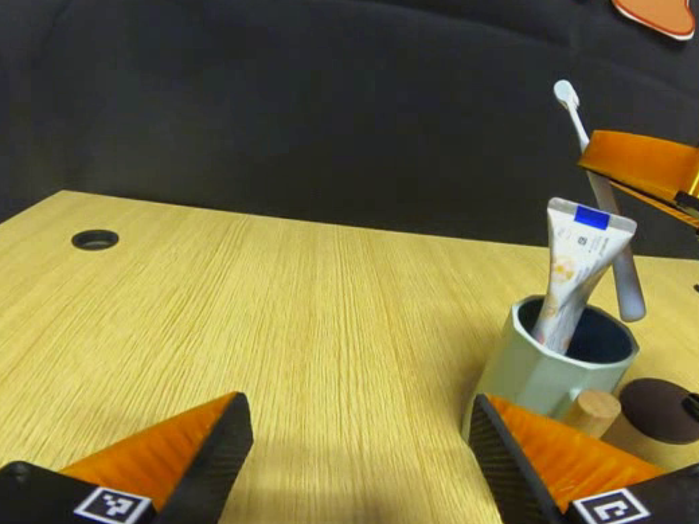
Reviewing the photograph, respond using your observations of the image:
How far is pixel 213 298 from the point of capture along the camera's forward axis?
1.304ft

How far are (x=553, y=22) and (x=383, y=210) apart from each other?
1.304 feet

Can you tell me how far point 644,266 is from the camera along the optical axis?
620mm

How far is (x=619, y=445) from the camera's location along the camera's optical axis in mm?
256

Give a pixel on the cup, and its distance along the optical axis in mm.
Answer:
(549, 368), 213 mm

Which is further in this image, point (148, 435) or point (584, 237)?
point (584, 237)

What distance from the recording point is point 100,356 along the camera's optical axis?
0.287 m

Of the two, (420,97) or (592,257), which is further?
(420,97)

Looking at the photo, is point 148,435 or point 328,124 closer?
point 148,435

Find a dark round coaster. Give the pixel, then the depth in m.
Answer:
[660,409], 0.287 m

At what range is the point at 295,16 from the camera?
0.456 m

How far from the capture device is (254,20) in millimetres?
457

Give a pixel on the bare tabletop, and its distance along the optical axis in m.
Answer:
[246, 317], 0.379 m

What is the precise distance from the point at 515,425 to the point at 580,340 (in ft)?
0.575

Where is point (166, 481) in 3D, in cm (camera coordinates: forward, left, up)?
(8.9, 4.6, -6.5)

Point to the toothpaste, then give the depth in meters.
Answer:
(581, 269), 0.210 meters

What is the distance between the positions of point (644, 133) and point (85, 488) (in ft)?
2.480

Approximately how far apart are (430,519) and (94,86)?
26.55 inches

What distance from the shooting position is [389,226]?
0.623 meters

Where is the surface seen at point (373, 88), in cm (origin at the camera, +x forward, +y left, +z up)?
(51.2, -3.0, 25.4)

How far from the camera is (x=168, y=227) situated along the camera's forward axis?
1.724 ft
